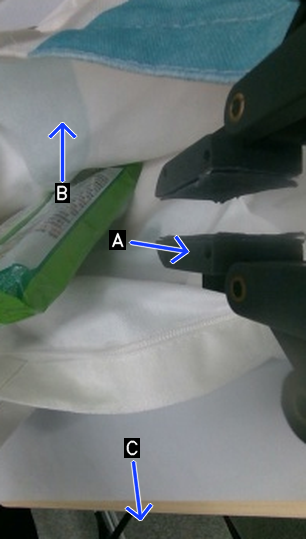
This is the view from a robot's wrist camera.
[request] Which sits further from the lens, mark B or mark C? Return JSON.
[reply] {"value": "mark C"}
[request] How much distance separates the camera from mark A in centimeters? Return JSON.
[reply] {"value_cm": 8.9}
